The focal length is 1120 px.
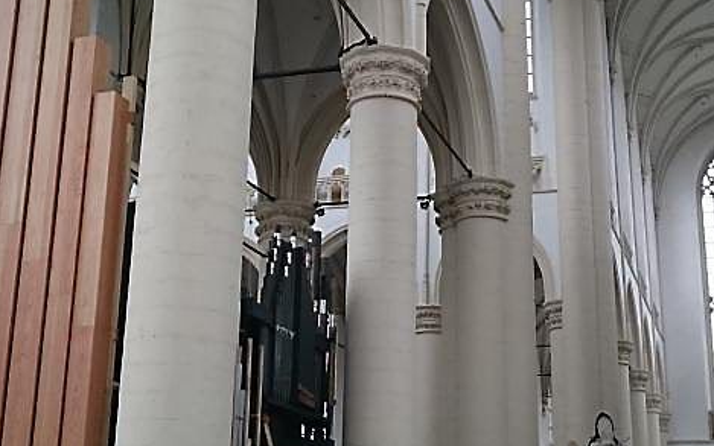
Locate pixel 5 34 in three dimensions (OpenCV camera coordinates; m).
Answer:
(-2.51, -1.35, 7.91)

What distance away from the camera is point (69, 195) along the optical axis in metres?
7.37

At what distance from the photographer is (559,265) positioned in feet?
63.8

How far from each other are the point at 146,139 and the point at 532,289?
787cm

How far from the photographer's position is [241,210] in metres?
7.00

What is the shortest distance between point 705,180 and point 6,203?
31.5m

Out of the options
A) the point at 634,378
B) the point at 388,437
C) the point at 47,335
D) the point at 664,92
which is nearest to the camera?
the point at 47,335

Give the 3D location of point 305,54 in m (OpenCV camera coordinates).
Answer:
(-0.80, -2.59, 17.12)

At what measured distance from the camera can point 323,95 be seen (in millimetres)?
17579

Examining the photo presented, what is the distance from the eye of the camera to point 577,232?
62.8 ft

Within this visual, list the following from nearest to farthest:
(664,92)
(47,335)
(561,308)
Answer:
(47,335) < (561,308) < (664,92)

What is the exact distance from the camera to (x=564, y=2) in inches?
801

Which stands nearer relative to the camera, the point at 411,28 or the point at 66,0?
the point at 66,0

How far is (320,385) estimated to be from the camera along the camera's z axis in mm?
11078

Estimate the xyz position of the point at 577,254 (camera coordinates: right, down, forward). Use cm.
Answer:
(372, 54, 1899)

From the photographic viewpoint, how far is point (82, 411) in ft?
22.5

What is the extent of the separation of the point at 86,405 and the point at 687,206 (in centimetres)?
3139

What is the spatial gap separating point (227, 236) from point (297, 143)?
10779 mm

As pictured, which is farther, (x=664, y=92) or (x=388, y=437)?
(x=664, y=92)

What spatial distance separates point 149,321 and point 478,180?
25.1 ft

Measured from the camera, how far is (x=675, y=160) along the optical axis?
3625 cm

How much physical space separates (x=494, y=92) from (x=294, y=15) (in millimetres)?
4115

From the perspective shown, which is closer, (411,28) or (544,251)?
(411,28)
